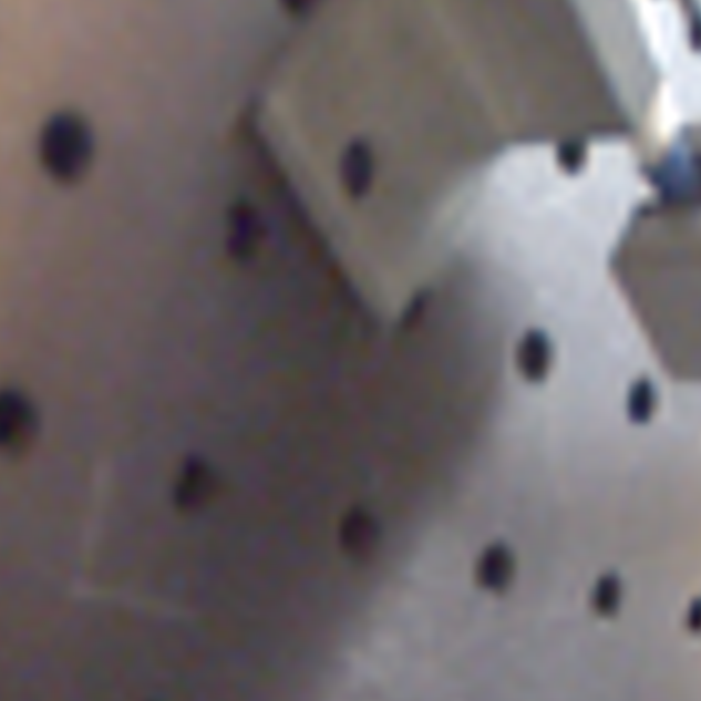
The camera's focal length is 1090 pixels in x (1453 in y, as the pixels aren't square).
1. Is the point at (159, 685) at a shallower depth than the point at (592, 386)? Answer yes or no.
yes
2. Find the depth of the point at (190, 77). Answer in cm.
12.7 centimeters
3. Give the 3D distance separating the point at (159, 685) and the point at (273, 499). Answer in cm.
2.3 centimeters
